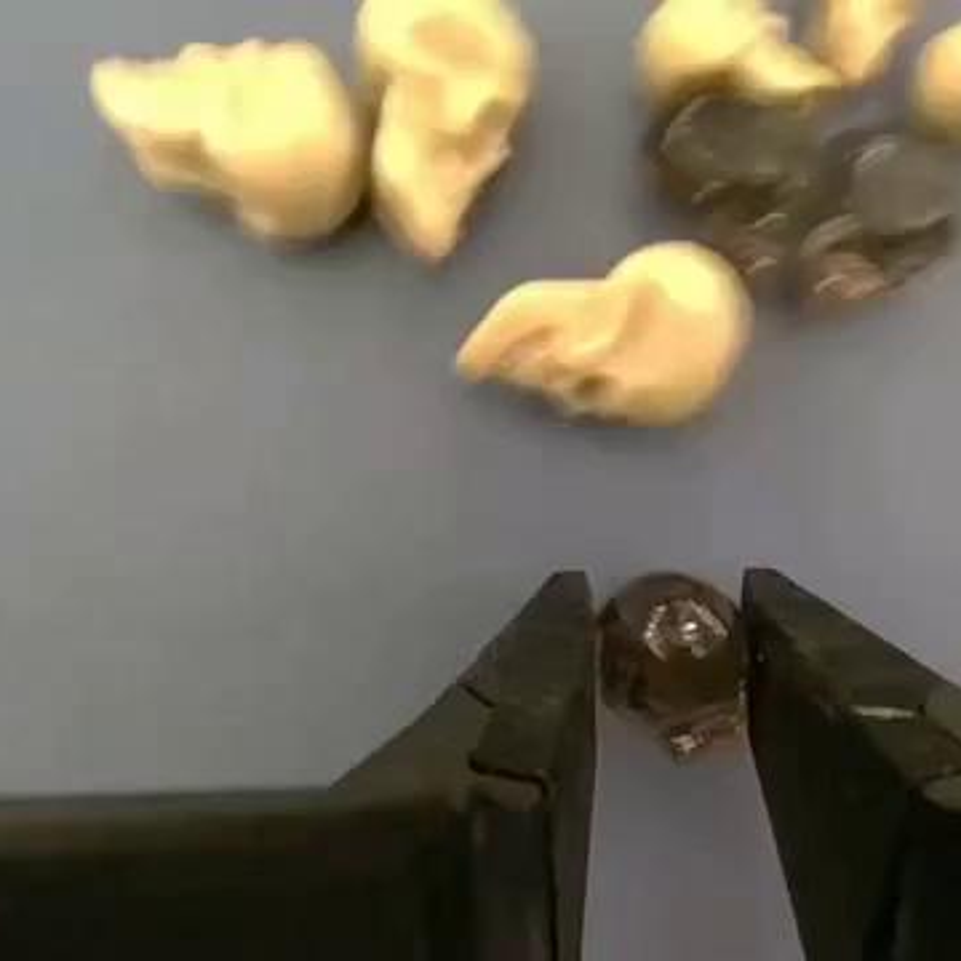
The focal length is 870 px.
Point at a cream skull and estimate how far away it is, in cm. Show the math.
Position in the image: (623, 343)
Edges: (473, 333), (748, 333)
Size in the image = 748 - 473 = 275 px
True size ≈ 3.3 cm
Depth = focal length · true size / size in the image = 870 · 3.3 / 275 = 10.4 cm
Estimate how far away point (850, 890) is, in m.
0.073
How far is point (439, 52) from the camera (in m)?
0.101
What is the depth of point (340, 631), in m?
0.111
